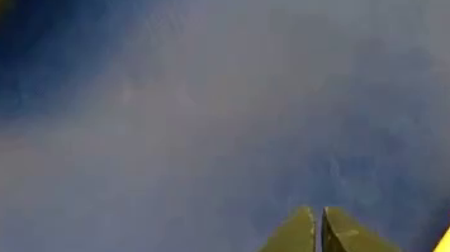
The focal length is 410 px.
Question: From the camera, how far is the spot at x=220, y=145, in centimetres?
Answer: 13.4 centimetres

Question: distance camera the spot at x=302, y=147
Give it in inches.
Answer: 4.8 inches

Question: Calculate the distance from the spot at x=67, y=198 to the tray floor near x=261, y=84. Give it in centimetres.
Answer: 8.8 centimetres

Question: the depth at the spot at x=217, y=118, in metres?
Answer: 0.134 metres

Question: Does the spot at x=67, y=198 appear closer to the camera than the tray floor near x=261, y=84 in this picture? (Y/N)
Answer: N

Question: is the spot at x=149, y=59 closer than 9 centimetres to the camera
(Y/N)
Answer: N

